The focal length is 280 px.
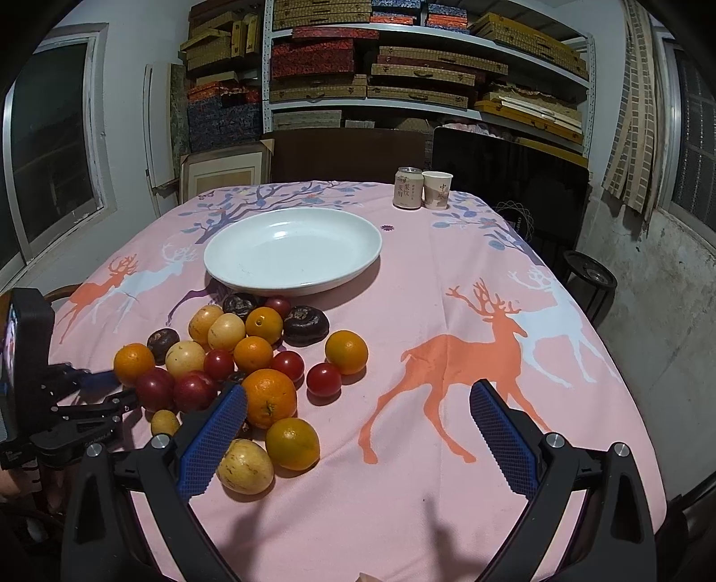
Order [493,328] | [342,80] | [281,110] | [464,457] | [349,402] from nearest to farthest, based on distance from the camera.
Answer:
[464,457] → [349,402] → [493,328] → [342,80] → [281,110]

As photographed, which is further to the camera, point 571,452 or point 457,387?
point 457,387

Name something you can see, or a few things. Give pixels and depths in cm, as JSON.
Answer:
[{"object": "pale yellow speckled fruit", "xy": [245, 466], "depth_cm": 13.5}, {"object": "paper cup", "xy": [437, 190], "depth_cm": 56.9}]

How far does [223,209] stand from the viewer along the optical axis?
588 millimetres

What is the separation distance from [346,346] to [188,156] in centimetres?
180.1

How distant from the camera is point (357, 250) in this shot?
403 mm

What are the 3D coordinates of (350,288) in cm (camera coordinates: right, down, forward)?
(-1.1, -2.1, 34.6)

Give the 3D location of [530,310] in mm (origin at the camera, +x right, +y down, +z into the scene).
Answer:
(224, 6, 314)

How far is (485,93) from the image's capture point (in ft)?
3.61

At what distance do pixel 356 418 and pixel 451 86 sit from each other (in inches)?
61.77

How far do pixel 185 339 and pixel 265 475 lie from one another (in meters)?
0.19

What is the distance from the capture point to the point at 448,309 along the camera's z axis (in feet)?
1.00

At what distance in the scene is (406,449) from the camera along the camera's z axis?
0.18 m

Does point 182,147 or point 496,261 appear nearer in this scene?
point 496,261

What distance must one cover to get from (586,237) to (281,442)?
1.90m

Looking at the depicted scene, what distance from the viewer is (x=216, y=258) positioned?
1.160 ft

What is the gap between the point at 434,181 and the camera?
0.56 meters

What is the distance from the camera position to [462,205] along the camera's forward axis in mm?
633
